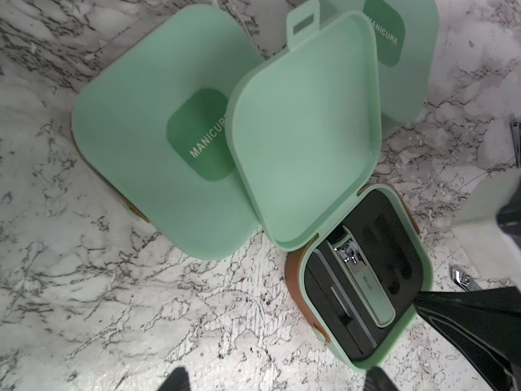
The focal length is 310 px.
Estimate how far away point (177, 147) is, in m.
0.159
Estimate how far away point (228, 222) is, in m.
0.170
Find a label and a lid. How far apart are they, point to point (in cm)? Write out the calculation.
Label: at (197, 139), depth ≈ 16.3 cm
Lid: at (303, 109), depth ≈ 16.5 cm
Difference across the image ≈ 5.8 cm
Depth difference = 16.5 − 16.3 = 0.2 cm
Total distance = √(difference across the image² + depth difference²) = √(5.8² + 0.2²) = 5.8 cm
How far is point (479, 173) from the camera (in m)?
0.311
